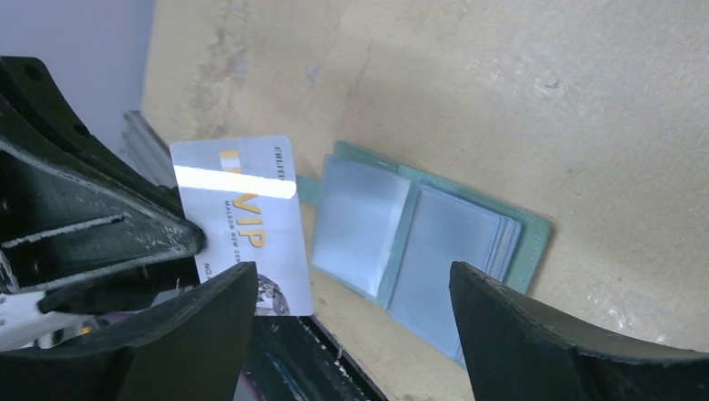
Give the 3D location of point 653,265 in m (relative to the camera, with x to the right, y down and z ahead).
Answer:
(0.135, 0.029, 0.176)

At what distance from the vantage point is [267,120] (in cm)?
36.8

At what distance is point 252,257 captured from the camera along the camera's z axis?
18.3 cm

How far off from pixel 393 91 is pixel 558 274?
15.2 cm

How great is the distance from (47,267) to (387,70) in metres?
0.22

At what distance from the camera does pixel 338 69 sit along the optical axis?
0.992ft

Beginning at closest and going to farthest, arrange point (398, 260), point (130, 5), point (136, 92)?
1. point (398, 260)
2. point (130, 5)
3. point (136, 92)

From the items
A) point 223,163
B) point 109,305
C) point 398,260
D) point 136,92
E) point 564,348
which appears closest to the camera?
point 564,348

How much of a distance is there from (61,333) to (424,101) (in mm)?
373

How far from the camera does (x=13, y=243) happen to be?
0.17 m

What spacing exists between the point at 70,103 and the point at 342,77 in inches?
18.03

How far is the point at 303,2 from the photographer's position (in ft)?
1.06

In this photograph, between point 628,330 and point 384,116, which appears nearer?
point 628,330

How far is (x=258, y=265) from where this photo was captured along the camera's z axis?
184 mm

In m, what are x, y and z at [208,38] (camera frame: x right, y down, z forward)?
(-0.159, -0.176, 0.432)

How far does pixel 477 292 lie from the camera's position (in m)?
0.11

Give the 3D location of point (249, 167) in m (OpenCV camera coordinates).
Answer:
(-0.045, -0.014, 0.170)

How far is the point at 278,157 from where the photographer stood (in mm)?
168

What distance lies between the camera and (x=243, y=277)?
12.9cm

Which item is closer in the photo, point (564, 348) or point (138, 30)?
point (564, 348)

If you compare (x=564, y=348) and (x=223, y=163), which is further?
(x=223, y=163)

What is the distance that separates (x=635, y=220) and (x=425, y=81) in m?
0.14

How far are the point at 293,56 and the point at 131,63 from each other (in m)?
0.36
